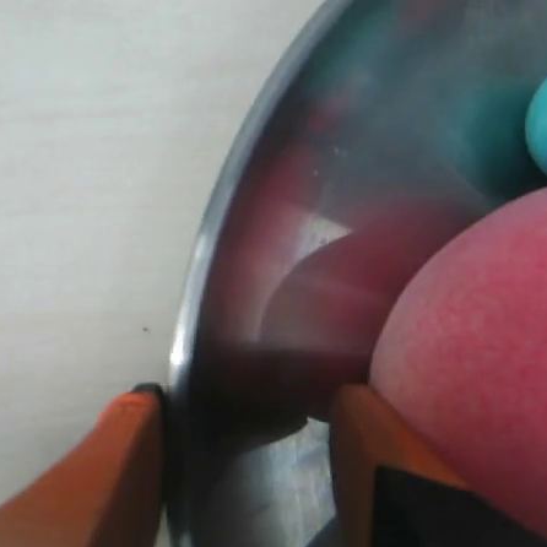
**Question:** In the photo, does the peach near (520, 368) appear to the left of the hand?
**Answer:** no

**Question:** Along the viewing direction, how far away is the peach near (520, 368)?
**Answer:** About 10.1 cm from the camera.

